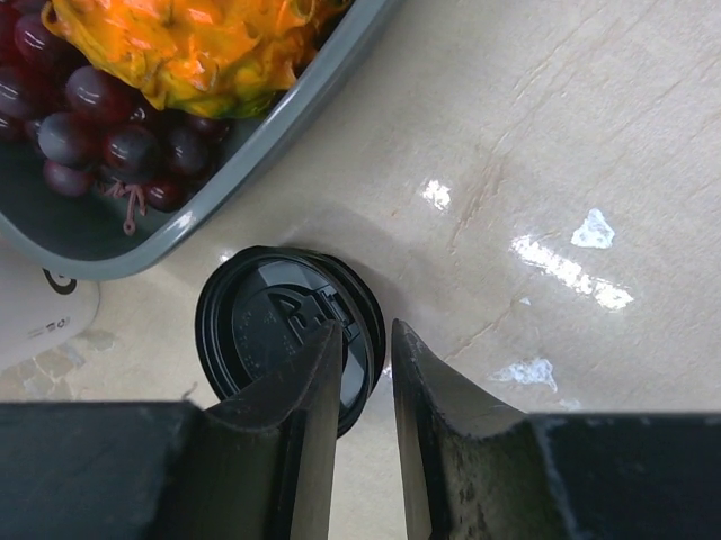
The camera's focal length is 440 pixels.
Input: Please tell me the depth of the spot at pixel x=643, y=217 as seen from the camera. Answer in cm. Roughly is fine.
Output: about 19 cm
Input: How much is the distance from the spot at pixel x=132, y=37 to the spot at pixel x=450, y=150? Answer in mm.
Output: about 130 mm
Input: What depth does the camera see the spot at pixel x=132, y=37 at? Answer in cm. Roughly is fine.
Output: about 13 cm
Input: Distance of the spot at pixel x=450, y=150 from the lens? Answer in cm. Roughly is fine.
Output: about 20 cm
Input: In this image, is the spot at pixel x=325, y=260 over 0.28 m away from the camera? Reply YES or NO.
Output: NO
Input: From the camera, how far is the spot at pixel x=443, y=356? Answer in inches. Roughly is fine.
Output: about 9 in
